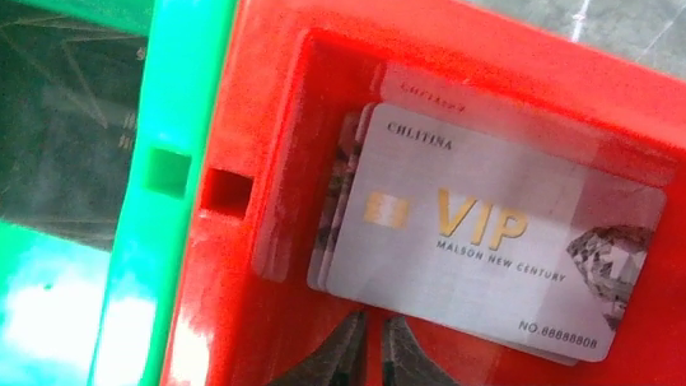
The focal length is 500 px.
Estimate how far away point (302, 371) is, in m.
0.097
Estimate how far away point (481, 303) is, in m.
0.150
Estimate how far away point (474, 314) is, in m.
0.151
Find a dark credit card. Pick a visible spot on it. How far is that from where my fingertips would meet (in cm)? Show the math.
Where the fingertips would meet: pixel (383, 319), depth ≈ 14.9 cm
Dark credit card: pixel (57, 75), depth ≈ 13.9 cm
Forward = object depth - fingertip depth = 13.9 - 14.9 = -1.0 cm
Right of the fingertips ≈ -9.1 cm
Down from the fingertips ≈ -6.9 cm
Straight-line distance = √(forward² + right² + down²) = √((-1.0)² + (-9.1)² + (-6.9)²) = 11.5 cm
